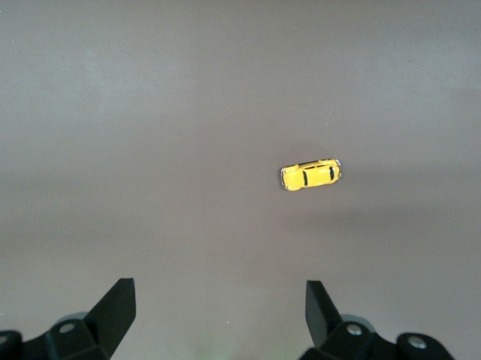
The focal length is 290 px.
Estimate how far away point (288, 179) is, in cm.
54.9
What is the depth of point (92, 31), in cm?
52.1
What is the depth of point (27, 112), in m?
0.554
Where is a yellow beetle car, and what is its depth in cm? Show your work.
Location: (316, 172)
Edge pixels: (281, 179), (340, 169)
Size in the image = √((340 - 281)² + (179 - 169)²) = 60 px
Real size ≈ 11.2 cm
Distance from the camera = focal length · real size / size in the image = 290 · 11.2 / 60 = 54.1 cm
